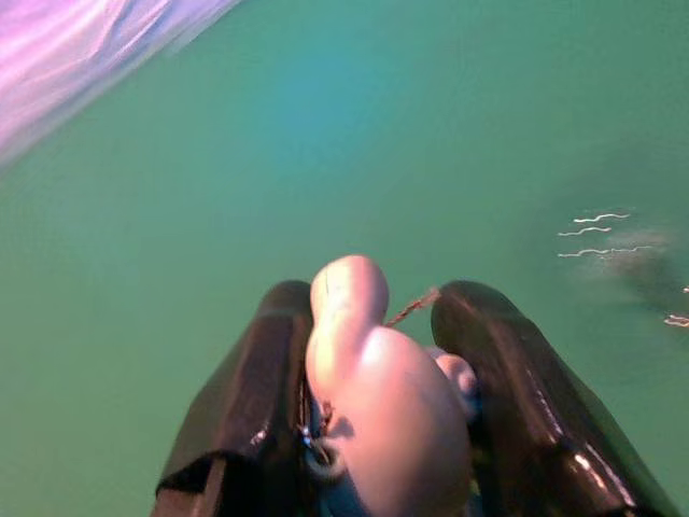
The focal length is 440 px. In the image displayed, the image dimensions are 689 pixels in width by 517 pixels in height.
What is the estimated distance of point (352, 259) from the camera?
8.1cm

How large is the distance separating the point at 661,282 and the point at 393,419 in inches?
4.16

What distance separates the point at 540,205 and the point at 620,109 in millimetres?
37

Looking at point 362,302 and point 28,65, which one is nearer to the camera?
point 362,302

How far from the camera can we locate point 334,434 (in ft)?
0.201

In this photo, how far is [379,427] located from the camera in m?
0.060

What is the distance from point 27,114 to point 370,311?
0.444 feet

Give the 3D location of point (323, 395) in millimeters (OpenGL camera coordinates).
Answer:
(-4, -20, -63)

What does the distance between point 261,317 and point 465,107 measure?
0.304 feet

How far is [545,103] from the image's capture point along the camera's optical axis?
0.129m

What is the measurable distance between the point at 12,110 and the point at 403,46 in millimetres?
124

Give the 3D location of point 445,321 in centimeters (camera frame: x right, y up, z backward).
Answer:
(2.0, -1.3, -8.9)

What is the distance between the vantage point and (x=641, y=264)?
0.125 m

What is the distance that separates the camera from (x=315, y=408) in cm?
6.4

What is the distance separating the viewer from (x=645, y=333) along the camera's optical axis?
12.3 cm

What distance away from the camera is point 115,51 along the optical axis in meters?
0.137

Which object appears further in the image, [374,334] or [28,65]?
[28,65]

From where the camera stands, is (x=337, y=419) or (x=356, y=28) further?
(x=356, y=28)

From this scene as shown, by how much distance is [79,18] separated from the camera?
137 millimetres

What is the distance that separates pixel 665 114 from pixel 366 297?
0.115 m

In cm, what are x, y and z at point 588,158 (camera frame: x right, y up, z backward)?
(7.0, 2.9, -12.7)
